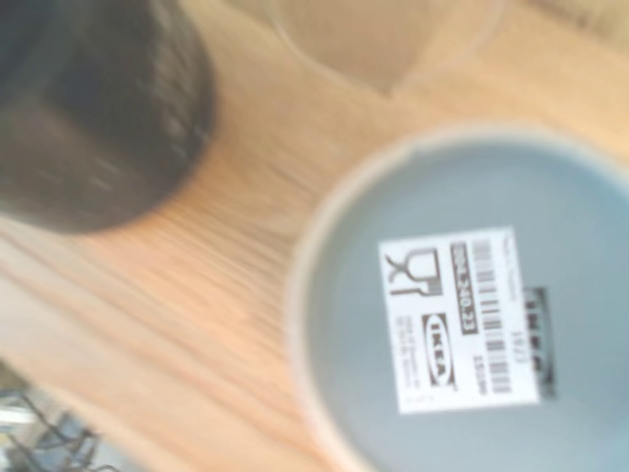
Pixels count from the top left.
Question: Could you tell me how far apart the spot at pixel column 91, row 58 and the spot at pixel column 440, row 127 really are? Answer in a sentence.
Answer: The distance of the spot at pixel column 91, row 58 from the spot at pixel column 440, row 127 is about 4 inches.

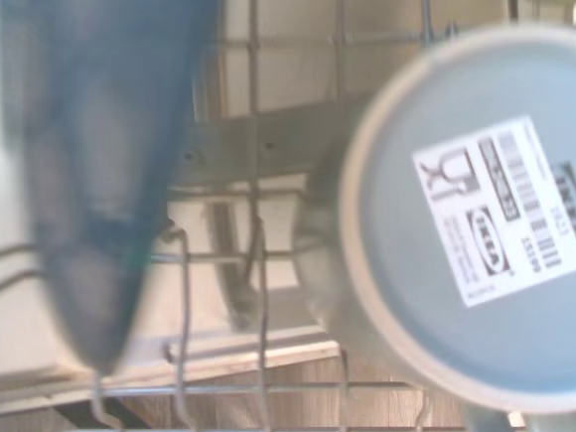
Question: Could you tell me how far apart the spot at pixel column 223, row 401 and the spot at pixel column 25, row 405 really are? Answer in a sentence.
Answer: The distance of the spot at pixel column 223, row 401 from the spot at pixel column 25, row 405 is about 18 inches.

